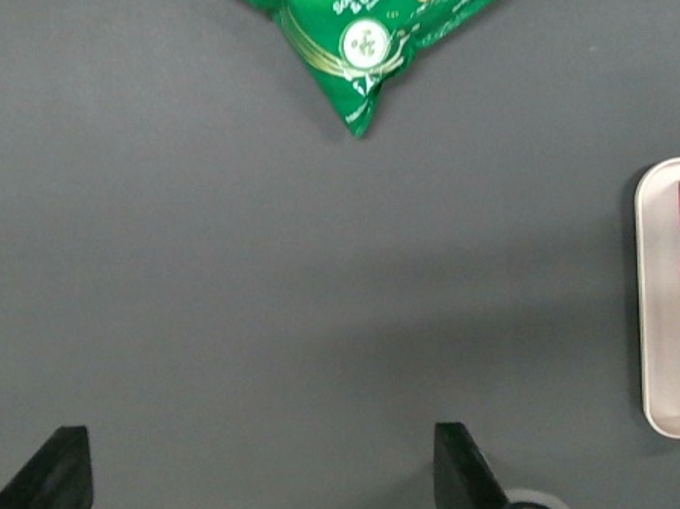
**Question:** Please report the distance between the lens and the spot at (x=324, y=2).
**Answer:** 424 millimeters

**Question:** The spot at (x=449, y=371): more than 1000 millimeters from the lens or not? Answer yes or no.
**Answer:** no

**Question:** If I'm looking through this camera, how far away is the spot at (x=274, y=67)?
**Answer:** 499 millimeters

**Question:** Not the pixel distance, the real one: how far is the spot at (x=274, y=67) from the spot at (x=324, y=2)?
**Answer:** 90 millimeters

